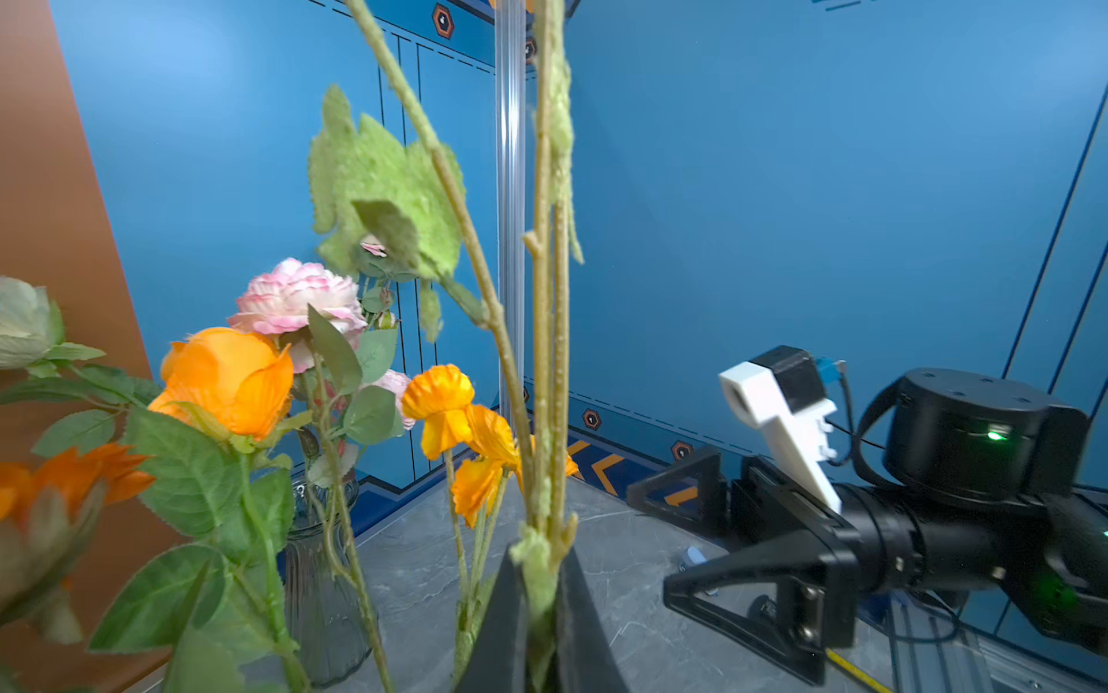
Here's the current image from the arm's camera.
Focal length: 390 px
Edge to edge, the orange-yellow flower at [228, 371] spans 1.7 inches.
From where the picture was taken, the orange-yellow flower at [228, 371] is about 7.7 inches away.
